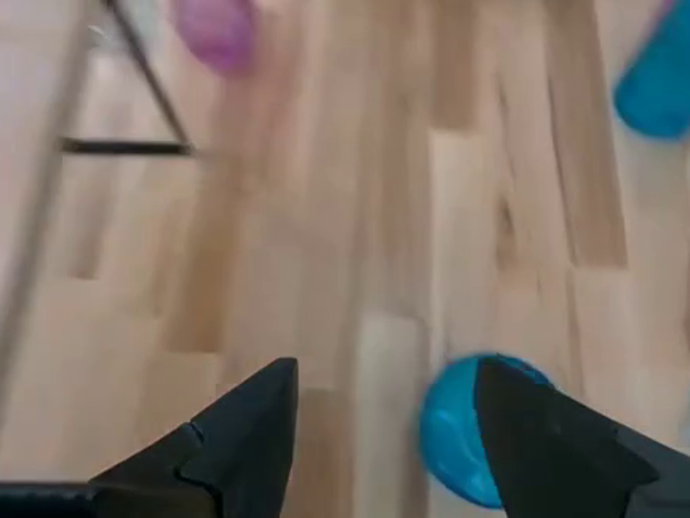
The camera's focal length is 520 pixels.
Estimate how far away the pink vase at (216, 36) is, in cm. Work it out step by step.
Actual size ≈ 5.3 cm
Endpoints: (181, 36), (254, 36)
Apparent size = 254 - 181 = 73 px
Distance = focal length · actual size / apparent size = 520 · 5.3 / 73 = 37.8 cm
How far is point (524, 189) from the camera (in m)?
0.36
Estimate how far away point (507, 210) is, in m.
0.36
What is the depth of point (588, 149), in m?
0.38
